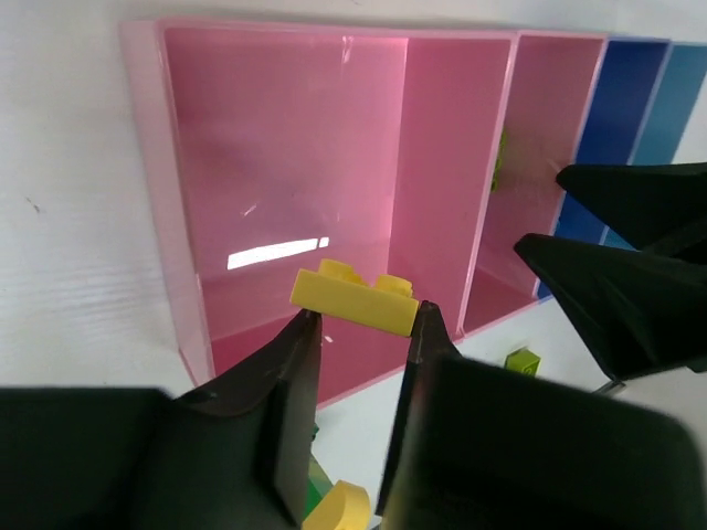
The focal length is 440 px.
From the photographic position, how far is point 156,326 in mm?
226

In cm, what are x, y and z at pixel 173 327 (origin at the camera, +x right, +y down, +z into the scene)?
(-9.7, 3.1, 23.2)

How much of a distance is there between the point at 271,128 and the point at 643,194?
20.2 cm

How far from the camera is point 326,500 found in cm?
26.3

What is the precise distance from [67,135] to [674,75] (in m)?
0.368

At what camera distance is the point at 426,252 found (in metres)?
0.267

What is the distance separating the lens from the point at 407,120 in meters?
0.253

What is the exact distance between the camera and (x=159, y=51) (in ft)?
0.377

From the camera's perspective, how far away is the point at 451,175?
0.236 metres

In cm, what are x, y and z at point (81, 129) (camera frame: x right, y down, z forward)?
(-10.9, -5.6, 17.2)

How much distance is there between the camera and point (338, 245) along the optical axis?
27.2 cm

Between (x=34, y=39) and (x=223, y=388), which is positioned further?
(x=34, y=39)

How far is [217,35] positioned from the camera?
0.183 meters

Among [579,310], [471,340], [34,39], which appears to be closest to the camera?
[34,39]

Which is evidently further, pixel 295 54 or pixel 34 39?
pixel 295 54

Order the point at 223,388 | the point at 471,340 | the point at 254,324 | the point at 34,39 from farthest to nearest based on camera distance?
the point at 471,340 > the point at 254,324 > the point at 34,39 > the point at 223,388

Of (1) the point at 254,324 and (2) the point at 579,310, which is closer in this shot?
(2) the point at 579,310

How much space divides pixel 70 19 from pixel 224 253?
0.379 feet

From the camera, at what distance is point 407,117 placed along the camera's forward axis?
25.3 cm

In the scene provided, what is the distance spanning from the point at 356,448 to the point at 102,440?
38.1 centimetres

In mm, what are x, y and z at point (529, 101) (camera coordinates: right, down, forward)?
(108, -103, 264)

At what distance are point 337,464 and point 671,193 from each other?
1.039 feet

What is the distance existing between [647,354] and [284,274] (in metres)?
0.188
